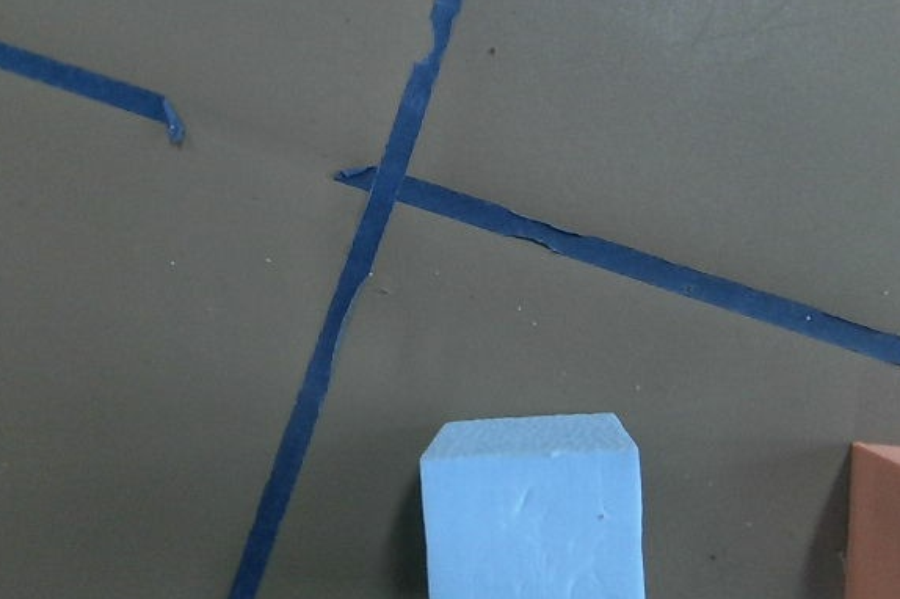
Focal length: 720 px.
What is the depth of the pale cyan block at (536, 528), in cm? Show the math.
Actual size: about 5.6 cm
Endpoints: (426, 533), (639, 524)
Apparent size = sqrt((639 - 426)^2 + (533 - 524)^2) = 213 px
Depth = focal length * actual size / apparent size = 720 * 5.6 / 213 = 18.9 cm
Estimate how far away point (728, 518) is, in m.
0.24
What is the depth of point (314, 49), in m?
0.26
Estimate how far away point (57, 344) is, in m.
0.26
